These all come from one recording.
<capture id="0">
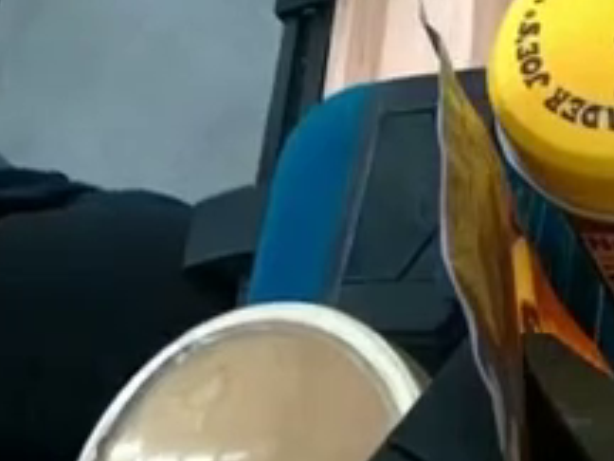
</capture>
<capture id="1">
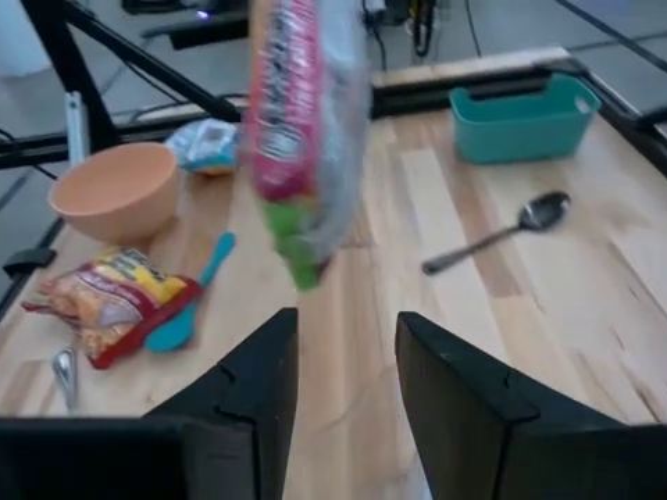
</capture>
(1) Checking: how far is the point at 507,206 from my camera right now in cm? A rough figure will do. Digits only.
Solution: 50
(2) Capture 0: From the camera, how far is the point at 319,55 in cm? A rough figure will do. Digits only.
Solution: 33
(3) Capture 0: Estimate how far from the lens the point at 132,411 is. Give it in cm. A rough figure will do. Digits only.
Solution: 14
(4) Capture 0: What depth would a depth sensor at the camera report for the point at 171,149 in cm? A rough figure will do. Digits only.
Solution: 170
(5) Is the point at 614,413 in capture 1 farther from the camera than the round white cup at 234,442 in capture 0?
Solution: yes
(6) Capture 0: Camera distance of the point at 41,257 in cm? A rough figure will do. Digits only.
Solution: 58
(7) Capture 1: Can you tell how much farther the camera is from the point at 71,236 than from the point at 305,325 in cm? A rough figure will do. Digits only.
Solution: 15
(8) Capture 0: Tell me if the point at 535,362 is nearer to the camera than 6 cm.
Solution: no
